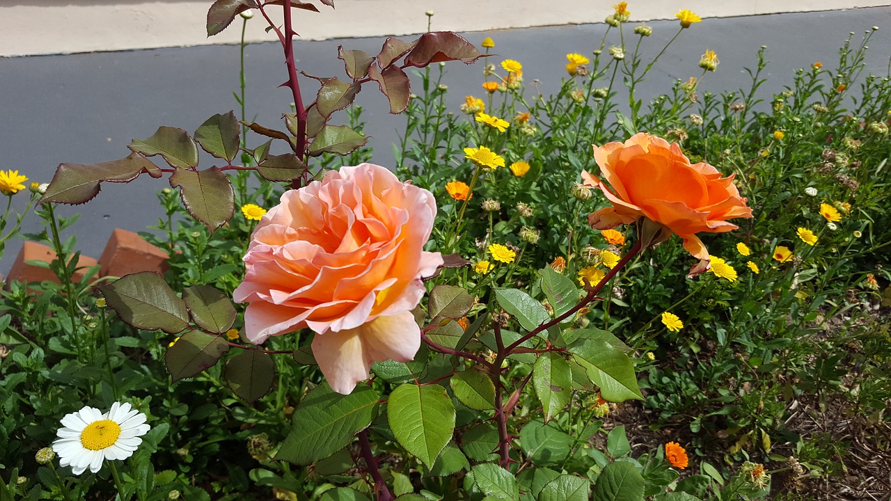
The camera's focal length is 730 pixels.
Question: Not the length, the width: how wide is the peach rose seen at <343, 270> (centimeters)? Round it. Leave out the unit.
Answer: 10

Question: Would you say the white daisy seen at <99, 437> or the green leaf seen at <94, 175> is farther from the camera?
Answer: white daisy

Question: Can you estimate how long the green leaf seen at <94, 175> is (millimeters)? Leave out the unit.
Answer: 64

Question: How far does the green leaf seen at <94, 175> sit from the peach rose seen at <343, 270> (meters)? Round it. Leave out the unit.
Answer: 0.15

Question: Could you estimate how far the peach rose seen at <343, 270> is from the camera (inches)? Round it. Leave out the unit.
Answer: 14

